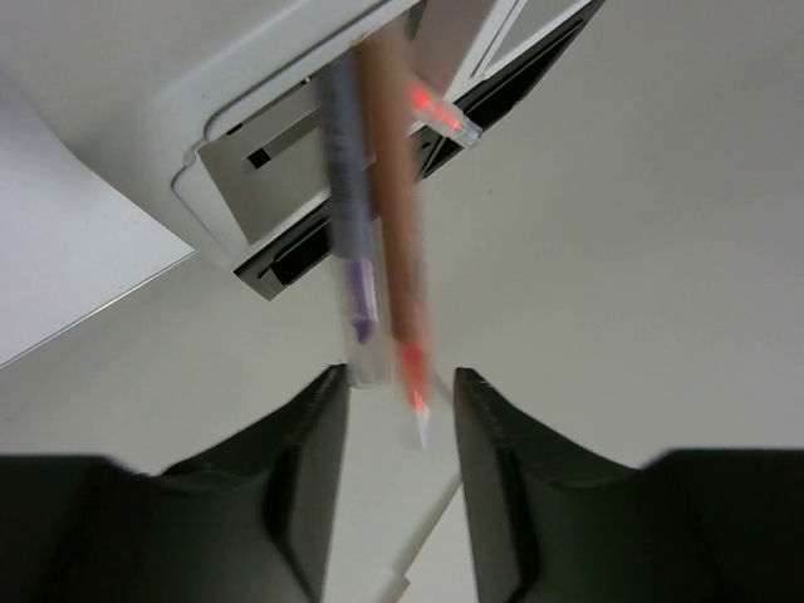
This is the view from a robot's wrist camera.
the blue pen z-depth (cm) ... 13
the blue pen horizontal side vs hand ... left
